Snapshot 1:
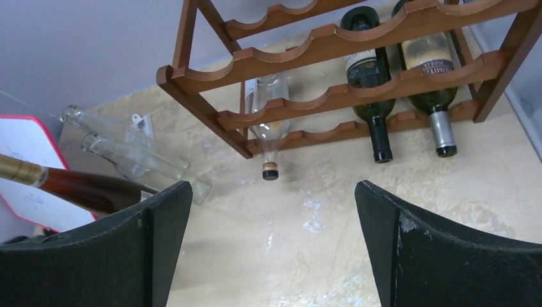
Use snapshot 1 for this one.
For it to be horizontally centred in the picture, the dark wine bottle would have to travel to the left.
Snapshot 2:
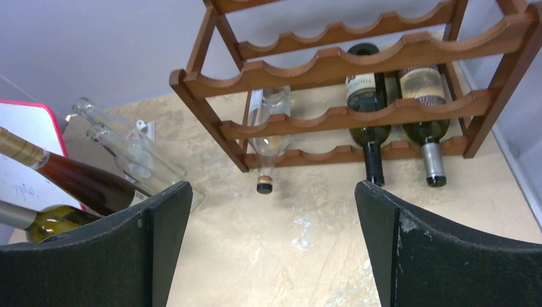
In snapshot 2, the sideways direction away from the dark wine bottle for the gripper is left.
